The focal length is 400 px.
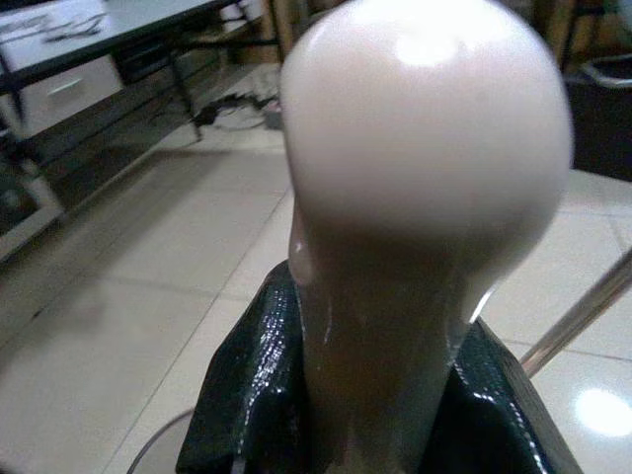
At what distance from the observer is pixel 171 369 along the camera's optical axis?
3.023ft

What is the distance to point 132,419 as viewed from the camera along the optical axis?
2.805 ft

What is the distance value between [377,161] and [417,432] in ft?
0.134

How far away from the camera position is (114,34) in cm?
83.1

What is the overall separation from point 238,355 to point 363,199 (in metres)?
0.030

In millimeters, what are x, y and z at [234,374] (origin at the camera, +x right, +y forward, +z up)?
(-12, 57, -20)

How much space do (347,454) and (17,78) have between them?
88.3cm

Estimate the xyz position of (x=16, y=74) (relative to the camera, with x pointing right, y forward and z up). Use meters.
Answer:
(-0.530, 0.686, 0.289)

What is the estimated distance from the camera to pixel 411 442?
60 mm

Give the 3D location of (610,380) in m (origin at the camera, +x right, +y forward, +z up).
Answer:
(0.589, 0.785, -0.285)

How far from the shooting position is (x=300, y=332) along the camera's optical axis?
2.38 inches

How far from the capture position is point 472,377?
0.057 metres

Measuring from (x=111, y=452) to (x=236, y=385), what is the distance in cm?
96.6

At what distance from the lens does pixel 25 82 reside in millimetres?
708

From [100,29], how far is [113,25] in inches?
1.32

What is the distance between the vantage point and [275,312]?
0.205ft

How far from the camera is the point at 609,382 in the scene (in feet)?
2.565

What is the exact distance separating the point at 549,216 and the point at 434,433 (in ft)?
0.122
